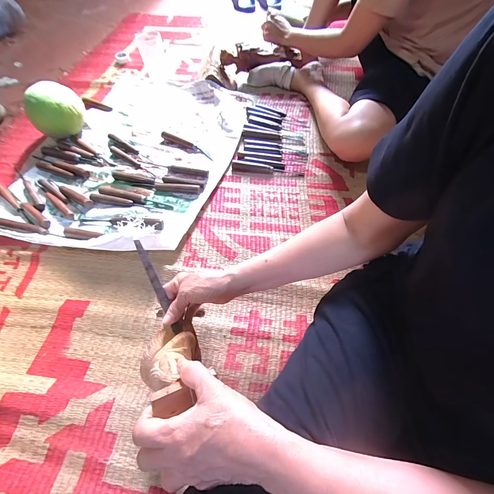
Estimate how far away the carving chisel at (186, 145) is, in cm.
73.5
